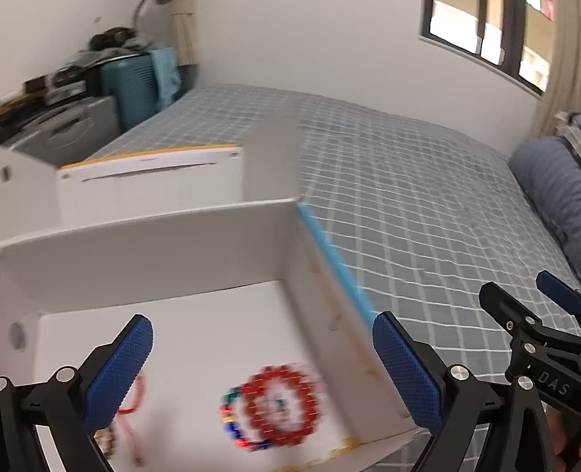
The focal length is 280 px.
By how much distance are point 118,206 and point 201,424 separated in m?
0.36

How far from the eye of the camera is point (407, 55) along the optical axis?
90.1cm

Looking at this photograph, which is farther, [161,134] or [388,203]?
[161,134]

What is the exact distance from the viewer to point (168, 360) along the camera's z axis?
23.7 centimetres

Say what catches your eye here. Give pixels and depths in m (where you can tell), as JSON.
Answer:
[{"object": "multicoloured bead strand", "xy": [232, 424]}, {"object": "yellow-edged box", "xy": [157, 172], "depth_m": 0.419}, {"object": "white open box", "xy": [157, 240], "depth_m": 0.236}, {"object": "red cord", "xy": [140, 395]}, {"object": "red bead bracelet", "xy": [284, 405]}]

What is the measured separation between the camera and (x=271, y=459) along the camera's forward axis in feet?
0.60

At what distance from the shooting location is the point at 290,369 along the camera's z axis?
0.782ft

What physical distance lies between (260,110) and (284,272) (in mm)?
787

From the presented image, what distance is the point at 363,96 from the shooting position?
1052 mm

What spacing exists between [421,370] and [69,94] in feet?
3.27

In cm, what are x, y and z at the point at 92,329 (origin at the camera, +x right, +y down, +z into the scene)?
(-22.1, 10.6, 23.7)

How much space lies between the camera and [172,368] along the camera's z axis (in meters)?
0.23

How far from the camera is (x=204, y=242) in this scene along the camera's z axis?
10.25 inches

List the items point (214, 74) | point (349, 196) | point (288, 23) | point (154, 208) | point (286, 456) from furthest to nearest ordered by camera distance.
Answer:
point (214, 74), point (288, 23), point (349, 196), point (154, 208), point (286, 456)

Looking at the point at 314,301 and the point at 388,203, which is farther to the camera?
the point at 388,203

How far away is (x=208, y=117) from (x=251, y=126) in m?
0.18

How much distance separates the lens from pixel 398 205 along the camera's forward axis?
0.57 m

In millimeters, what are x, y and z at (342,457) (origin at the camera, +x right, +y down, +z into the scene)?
(52, 194, 182)
